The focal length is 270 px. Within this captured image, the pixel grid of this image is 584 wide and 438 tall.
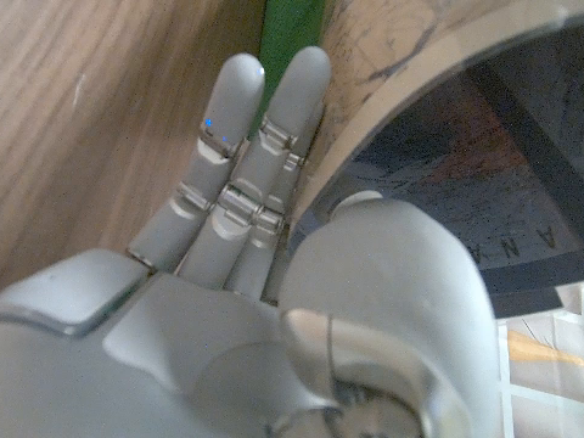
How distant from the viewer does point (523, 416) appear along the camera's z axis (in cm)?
56.4

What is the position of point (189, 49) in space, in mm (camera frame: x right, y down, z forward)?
(-82, -124, 212)

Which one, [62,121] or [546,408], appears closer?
[62,121]

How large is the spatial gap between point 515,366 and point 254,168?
0.748m

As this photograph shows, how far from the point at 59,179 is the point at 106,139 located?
3.4 centimetres

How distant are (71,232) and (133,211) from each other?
44 millimetres

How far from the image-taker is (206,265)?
0.090 metres

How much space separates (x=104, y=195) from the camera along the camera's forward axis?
139mm

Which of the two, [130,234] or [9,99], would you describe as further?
[130,234]

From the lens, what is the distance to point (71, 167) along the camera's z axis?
119mm

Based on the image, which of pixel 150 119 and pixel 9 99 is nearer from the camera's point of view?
pixel 9 99

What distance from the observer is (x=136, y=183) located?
16.5 centimetres

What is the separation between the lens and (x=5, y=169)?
3.64 inches

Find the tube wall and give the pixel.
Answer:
[425, 73]

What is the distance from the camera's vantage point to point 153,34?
6.65 inches

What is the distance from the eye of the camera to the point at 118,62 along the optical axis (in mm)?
142

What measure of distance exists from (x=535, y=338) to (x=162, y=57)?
80.7cm

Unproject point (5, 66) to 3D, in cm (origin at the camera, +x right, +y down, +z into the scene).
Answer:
(-10.3, -5.0, 9.0)
